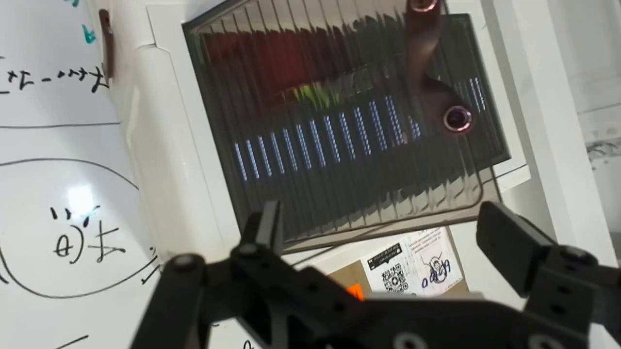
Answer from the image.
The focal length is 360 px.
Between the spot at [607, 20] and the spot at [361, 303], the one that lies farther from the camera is the spot at [607, 20].
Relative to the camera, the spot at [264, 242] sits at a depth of 12.1 centimetres.
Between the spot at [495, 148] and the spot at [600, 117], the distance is 126.7 centimetres.
